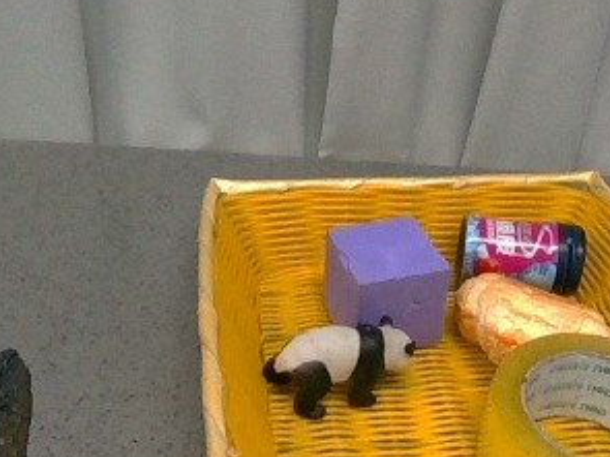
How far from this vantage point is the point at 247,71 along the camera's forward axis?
2.234ft

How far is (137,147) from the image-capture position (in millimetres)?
727

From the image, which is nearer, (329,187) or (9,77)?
(329,187)

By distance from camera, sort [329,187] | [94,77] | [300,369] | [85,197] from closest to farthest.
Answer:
1. [300,369]
2. [329,187]
3. [85,197]
4. [94,77]

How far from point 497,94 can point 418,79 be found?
0.216 feet

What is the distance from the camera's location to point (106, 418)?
1.499 ft

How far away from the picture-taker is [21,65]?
68.2cm

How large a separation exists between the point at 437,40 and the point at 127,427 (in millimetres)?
402

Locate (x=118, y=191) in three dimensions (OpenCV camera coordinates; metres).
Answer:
(-0.150, -0.030, 0.663)

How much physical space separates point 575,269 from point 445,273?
0.357 feet

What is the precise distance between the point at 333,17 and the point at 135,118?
20.0cm

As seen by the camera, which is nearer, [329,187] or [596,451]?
[596,451]

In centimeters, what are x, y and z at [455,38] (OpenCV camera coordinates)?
(12.3, -15.6, 67.7)

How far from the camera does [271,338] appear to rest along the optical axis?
515 mm

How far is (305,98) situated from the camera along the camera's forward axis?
70.3 cm

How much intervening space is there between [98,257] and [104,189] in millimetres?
97

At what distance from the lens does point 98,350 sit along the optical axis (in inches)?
19.84

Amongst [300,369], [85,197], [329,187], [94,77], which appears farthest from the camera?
[94,77]

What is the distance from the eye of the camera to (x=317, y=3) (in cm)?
66.4

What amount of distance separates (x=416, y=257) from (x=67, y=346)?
0.220 m

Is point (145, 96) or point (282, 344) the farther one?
point (145, 96)

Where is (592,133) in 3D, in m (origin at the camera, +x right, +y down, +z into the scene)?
(0.252, -0.083, 0.726)

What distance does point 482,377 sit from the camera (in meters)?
0.500
